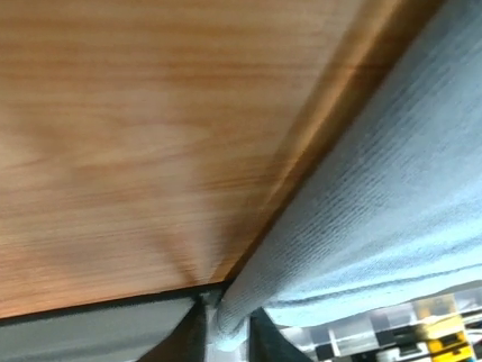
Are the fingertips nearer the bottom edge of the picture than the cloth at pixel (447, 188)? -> Yes
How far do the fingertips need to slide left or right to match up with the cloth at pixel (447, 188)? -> 4.3 cm right
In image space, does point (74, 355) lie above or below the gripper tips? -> Below
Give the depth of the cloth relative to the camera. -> Roughly 8.4 cm
